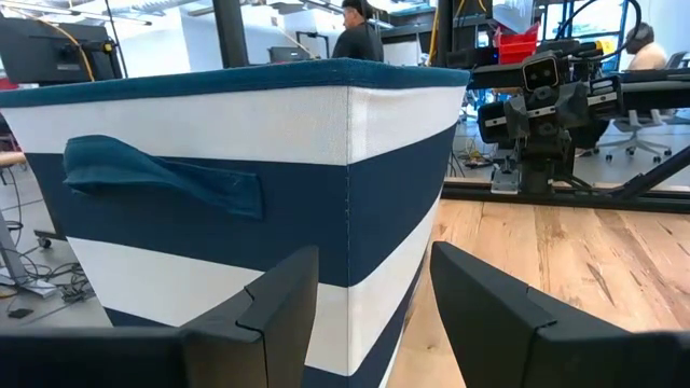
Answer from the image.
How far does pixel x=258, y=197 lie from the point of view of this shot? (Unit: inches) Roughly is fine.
7in
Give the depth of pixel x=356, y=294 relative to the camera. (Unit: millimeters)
191mm
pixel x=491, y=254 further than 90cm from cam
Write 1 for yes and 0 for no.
0
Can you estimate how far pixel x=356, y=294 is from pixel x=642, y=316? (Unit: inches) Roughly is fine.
14in
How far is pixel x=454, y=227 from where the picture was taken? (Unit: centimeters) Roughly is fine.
61cm
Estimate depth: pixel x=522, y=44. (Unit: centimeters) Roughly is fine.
104cm
